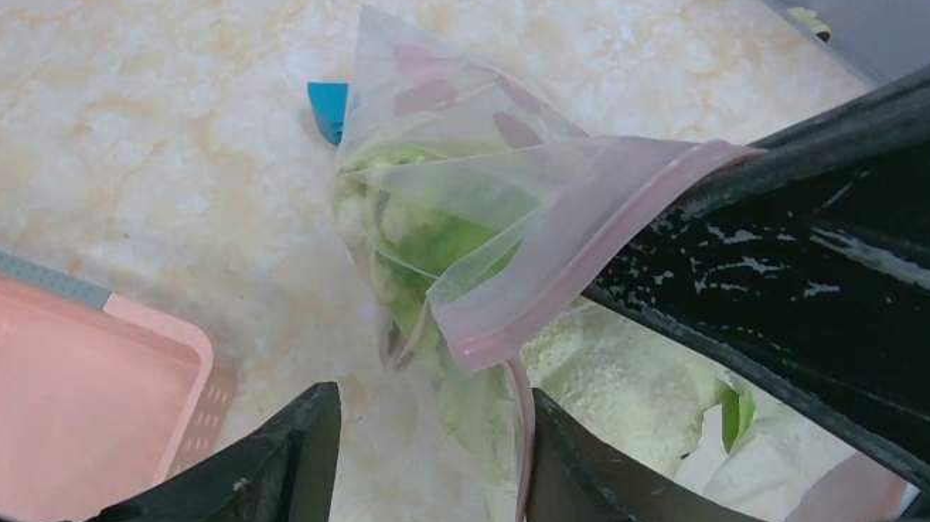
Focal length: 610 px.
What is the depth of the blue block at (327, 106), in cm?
38.9
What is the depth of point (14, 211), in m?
0.410
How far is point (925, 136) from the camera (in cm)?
6.8
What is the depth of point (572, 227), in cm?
10.2
